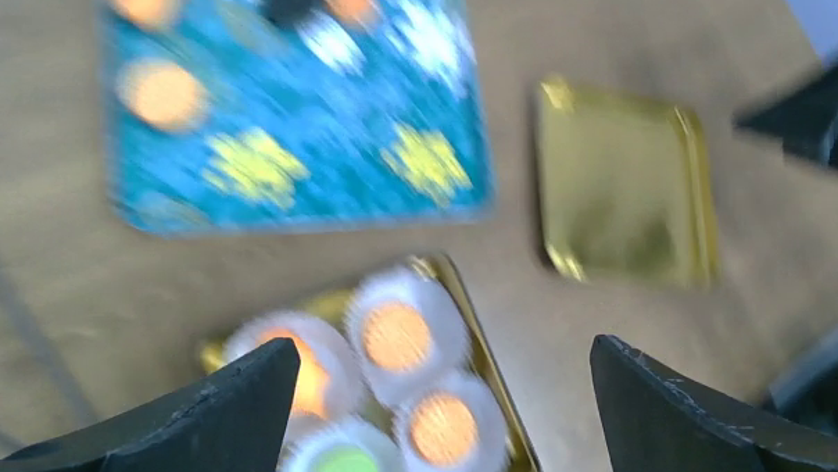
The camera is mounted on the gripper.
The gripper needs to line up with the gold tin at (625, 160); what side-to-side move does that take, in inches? Just about 6.5 inches right.
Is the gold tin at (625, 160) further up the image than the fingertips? Yes.
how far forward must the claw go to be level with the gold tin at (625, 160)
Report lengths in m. 0.324 metres from the fingertips.
